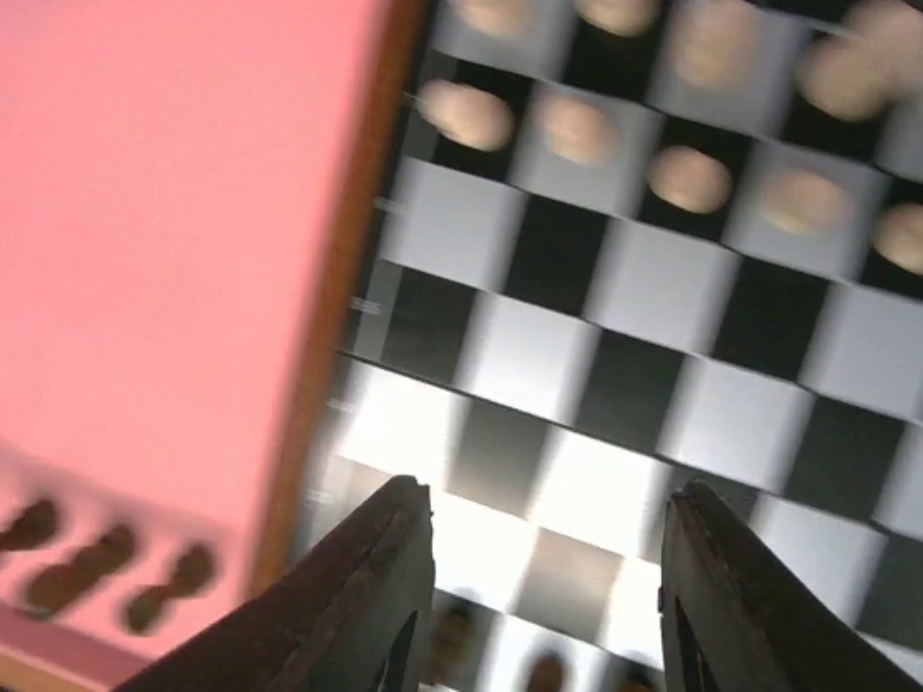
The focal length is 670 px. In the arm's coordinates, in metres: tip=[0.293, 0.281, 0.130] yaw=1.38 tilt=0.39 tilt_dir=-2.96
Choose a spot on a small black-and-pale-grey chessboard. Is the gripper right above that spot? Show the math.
Small black-and-pale-grey chessboard: at (566, 346)
Where the gripper would land: (608, 365)
Error right in the image ≈ -0.012 m
Error up in the image ≈ 0.006 m
Image right, in the arm's axes = (cos(yaw), sin(yaw)) = (cos(1.38), sin(1.38)) = (0.190, 0.982)
Image up, in the arm's axes = (-sin(yaw), cos(yaw)) = (-0.982, 0.190)
Move = error right × image right + error up × image up = -0.012 × (0.190, 0.982) + 0.006 × (-0.982, 0.190) = (-0.008, -0.011) m
Goal = tip + move = (0.293, 0.281) + (-0.008, -0.011) = (0.285, 0.270) m
Distance to move = √((-0.008)² + (-0.011)²) = 0.014 m
Lined up (within 0.02 m)? 0.014 < 0.02, so yes
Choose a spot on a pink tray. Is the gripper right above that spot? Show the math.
Pink tray: at (190, 16)
Where the gripper would land: (608, 365)
Error right in the image ≈ -0.140 m
Error up in the image ≈ 0.109 m
Image right, in the arm's axes = (cos(yaw), sin(yaw)) = (cos(1.38), sin(1.38)) = (0.190, 0.982)
Image up, in the arm's axes = (-sin(yaw), cos(yaw)) = (-0.982, 0.190)
Move = error right × image right + error up × image up = -0.140 × (0.190, 0.982) + 0.109 × (-0.982, 0.190) = (-0.134, -0.117) m
Goal = tip + move = (0.293, 0.281) + (-0.134, -0.117) = (0.159, 0.164) m
Distance to move = √((-0.134)² + (-0.117)²) = 0.178 m
Lined up (within 0.02 m)? 0.178 ≥ 0.02, so no
